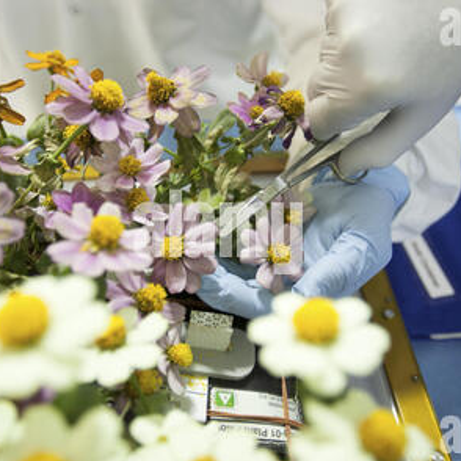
Which is at a greater distance from the camera, the white daisy flower located at (193, 446) or the scissors located at (286, 185)? Answer: scissors
Tell me if the blue nitrile glove located at (325, 245) is farther away than point (24, 315). (yes/no) Answer: yes
How distant is the scissors located at (286, 185) from the yellow metal frame located at (405, 367), in cm? Number only. Answer: 14.7
